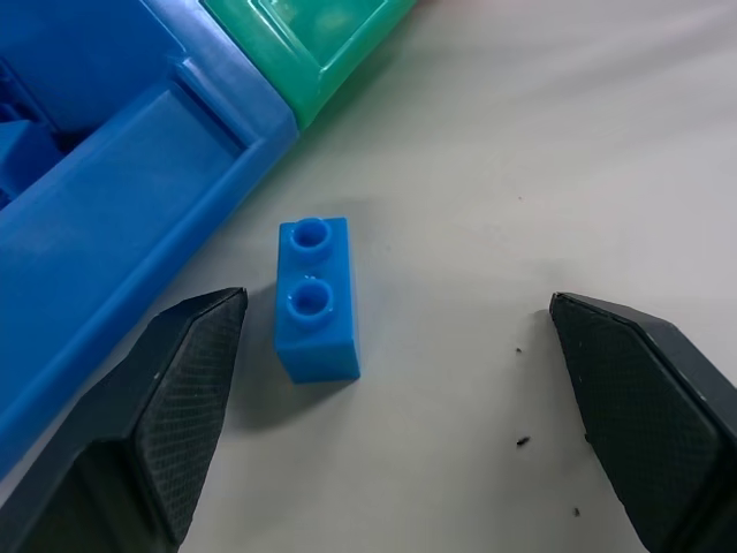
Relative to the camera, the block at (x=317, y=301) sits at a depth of 8.7cm.
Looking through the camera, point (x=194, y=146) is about 8.3cm away.
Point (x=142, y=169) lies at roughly 7.9cm from the camera.
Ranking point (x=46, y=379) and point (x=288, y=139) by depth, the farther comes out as point (x=288, y=139).
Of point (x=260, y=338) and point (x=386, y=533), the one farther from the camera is point (x=260, y=338).
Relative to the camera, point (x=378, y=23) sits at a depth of 11.2cm.
